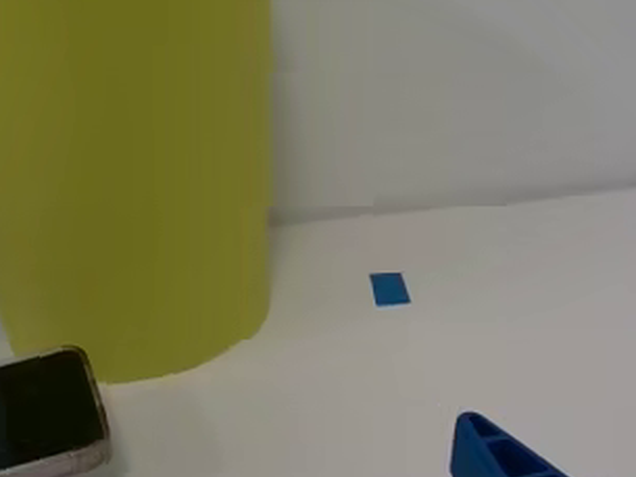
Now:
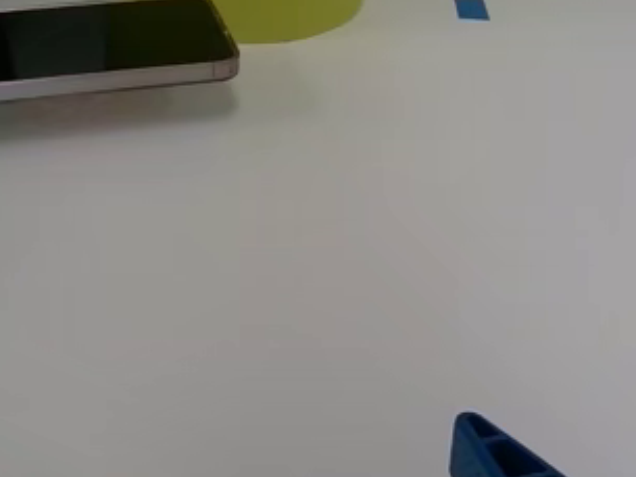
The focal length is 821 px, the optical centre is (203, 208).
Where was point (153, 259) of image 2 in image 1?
out of view
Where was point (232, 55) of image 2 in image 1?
[102, 435]
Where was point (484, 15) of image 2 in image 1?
[404, 297]
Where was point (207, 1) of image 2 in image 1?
[83, 357]
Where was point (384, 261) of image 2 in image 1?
out of view
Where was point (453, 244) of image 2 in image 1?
out of view
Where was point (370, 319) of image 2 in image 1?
out of view
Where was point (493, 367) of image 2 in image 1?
out of view
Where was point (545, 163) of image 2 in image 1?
out of view
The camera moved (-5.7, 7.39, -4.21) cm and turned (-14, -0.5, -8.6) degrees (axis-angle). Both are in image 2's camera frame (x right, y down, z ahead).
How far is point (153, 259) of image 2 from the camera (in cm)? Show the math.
Same point in image 1: out of view, so can't triangulate
Depth ≈ 32.1 cm
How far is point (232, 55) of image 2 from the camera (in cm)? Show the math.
Same point in image 1: (102, 435)
Lens distortion: small
Corrected for the turn = (102, 435) rotated by (14, 0.5, 8.6) degrees = (96, 213)
Shift in y = 213 − 55 = 158 px
Pixels from centre = 213 − 208 = 5 px
Depth = (focal length × move down − pixels from centre × move ahead) ÷ shift = (821 × 7.39 − 5 × (-4.21)) ÷ 158 = (6067.19 − (-21.05)) ÷ 158 = 6088.24 ÷ 158 = 38.5 cm
